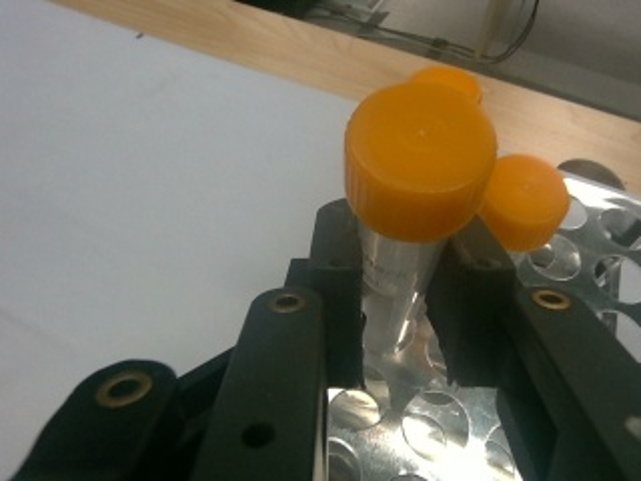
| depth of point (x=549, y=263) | 5.7 in |
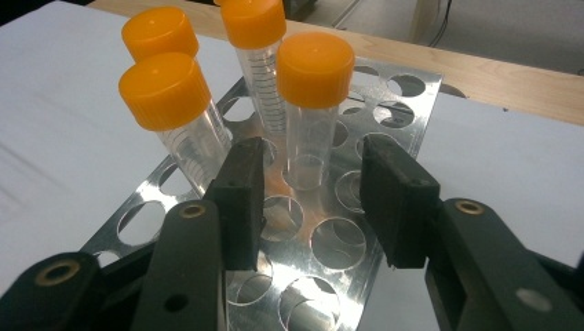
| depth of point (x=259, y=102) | 5.0 in |
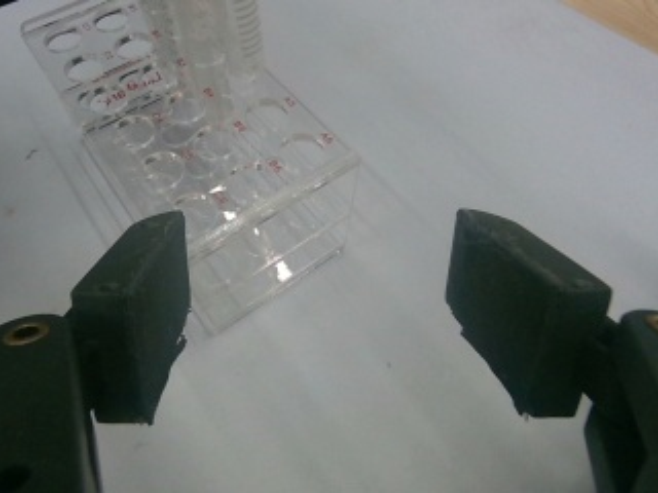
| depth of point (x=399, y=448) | 7.4 in |
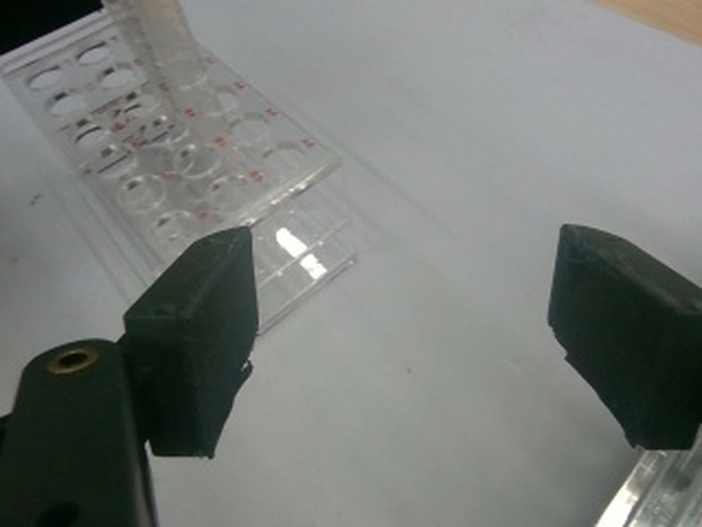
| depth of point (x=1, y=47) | 15.0 in |
